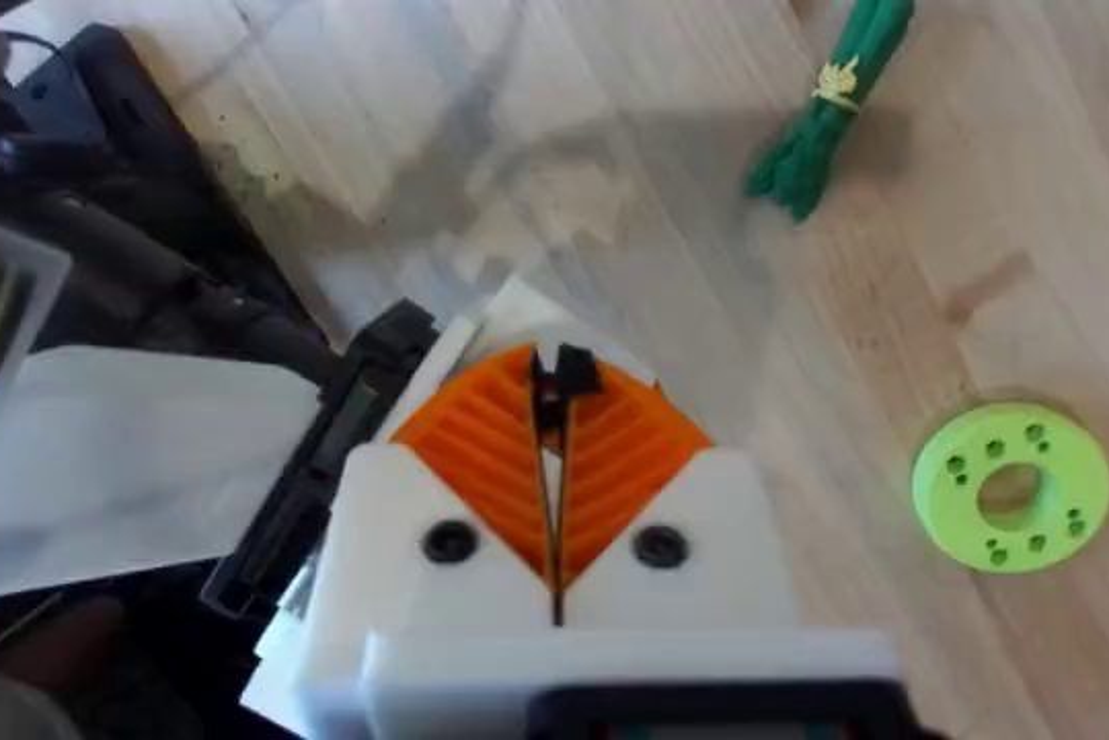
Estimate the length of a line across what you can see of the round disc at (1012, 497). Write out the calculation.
Actual size ≈ 8.9 cm
Edges: (1012, 403), (1012, 572)
Apparent size = 572 - 403 = 169 px
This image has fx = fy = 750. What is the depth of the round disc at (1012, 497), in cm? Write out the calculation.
Distance = focal length · actual size / apparent size = 750 · 8.9 / 169 = 39.5 cm
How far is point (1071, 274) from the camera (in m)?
0.370
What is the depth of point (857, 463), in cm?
40.4
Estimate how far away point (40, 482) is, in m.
0.162
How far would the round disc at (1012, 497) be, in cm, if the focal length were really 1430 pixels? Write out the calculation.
Distance = focal length · actual size / apparent size = 1430 · 8.9 / 169 = 75.3 cm
